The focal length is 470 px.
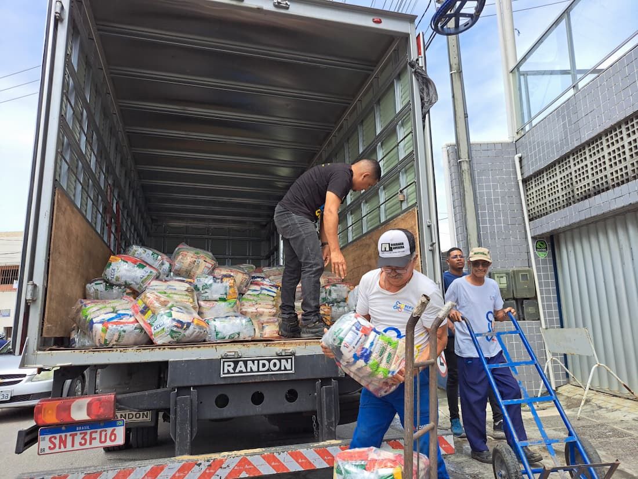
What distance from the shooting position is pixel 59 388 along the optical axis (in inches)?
108

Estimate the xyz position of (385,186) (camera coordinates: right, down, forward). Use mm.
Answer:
(656, -517, 4613)

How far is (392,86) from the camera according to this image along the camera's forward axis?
443 cm

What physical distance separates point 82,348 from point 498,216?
561cm

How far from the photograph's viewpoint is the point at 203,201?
25.4ft

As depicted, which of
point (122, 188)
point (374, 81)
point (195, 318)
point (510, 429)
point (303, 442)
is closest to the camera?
point (510, 429)

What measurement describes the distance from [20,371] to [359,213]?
5.61 metres

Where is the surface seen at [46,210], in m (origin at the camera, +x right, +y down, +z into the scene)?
(-1.60, -0.17, 2.76)

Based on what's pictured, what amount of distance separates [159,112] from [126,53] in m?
0.93

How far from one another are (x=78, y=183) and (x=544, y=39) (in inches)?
241

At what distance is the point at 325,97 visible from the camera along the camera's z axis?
5.29 m

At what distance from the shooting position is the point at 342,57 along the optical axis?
15.2ft

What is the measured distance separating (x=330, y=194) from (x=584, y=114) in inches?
149

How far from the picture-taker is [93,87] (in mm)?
4289

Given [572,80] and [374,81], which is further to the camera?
[572,80]

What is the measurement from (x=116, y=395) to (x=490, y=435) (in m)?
3.24

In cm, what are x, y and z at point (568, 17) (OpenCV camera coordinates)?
(310, -276, 585)

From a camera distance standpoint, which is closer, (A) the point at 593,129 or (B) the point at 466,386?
(B) the point at 466,386

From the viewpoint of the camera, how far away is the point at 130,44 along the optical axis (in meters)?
4.39

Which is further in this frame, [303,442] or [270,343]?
[303,442]

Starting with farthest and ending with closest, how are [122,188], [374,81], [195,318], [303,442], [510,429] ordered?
[122,188] > [374,81] > [303,442] > [195,318] > [510,429]

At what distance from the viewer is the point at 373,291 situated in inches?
95.8

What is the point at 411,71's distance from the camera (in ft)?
12.4
